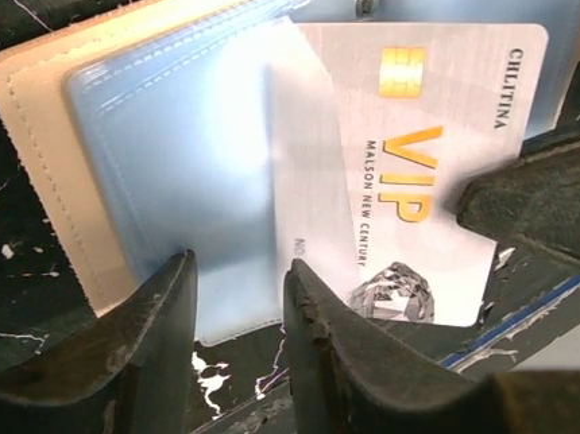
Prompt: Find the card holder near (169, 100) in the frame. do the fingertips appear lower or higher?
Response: Lower.

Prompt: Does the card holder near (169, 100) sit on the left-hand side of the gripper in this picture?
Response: Yes.

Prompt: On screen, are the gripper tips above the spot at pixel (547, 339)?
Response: Yes.

